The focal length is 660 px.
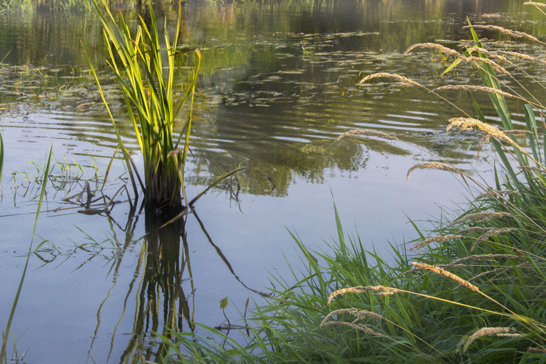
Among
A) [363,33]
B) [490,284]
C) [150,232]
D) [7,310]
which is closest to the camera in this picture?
[490,284]

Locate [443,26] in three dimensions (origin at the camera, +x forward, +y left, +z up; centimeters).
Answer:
(1385, -349, 320)

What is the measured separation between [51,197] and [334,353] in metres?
2.86

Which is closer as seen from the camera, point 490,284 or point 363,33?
point 490,284

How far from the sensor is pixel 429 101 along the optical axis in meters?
7.39

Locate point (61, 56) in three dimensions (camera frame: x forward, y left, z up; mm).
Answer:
(9931, 3230, 1924)

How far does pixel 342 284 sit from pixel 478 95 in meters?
5.88

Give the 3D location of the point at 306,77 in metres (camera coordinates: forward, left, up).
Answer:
(8.69, -0.44, 1.36)

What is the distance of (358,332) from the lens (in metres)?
2.06

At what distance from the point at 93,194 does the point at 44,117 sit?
2.46 metres

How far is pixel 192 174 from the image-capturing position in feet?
15.8

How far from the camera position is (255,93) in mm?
7660

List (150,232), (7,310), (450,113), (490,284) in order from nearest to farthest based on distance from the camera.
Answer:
(490,284) < (7,310) < (150,232) < (450,113)

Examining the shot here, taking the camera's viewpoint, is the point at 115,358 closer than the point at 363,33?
Yes

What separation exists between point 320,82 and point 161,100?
16.2 ft

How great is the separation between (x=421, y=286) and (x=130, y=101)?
7.29 feet

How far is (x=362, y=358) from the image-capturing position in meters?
1.90

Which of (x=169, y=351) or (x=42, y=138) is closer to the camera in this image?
(x=169, y=351)

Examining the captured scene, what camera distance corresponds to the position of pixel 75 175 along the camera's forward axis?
15.3ft

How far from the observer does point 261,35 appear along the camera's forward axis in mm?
12742

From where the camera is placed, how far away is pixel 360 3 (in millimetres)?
20683

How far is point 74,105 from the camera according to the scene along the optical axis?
6928 mm

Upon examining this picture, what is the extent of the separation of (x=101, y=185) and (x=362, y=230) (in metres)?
1.90
